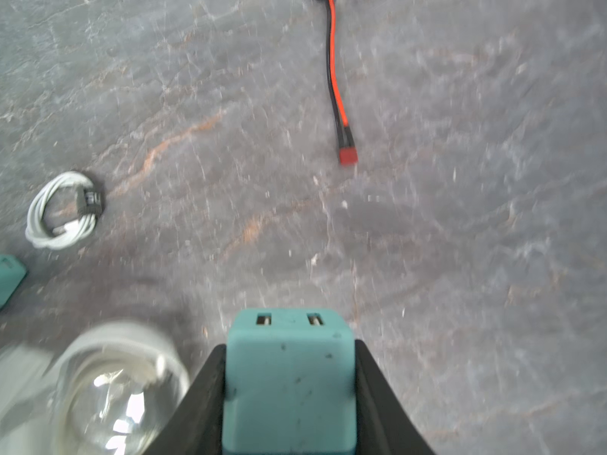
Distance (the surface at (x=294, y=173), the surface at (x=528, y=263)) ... 18 centimeters
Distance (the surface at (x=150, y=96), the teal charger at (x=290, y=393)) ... 26 centimeters
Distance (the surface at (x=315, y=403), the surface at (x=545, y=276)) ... 21 centimeters
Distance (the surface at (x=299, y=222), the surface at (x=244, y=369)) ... 14 centimeters
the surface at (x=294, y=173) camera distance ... 21 centimeters
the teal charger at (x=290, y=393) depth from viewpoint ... 8 centimeters
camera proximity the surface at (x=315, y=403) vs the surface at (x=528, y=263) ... The surface at (x=315, y=403)
